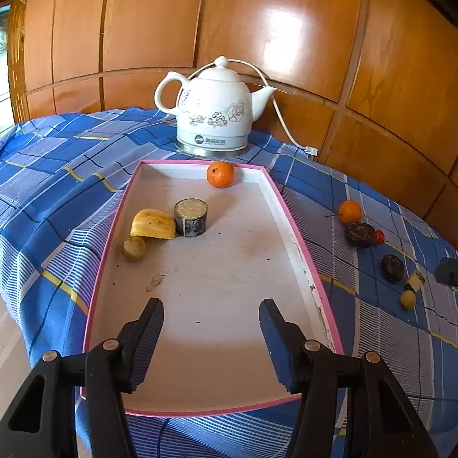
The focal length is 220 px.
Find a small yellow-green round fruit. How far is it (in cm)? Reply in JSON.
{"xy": [134, 248], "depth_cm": 18.7}
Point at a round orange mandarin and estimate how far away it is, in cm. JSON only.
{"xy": [220, 174], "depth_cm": 27.6}
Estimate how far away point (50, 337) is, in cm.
14.5
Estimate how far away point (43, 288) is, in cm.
16.7
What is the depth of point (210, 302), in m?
0.18
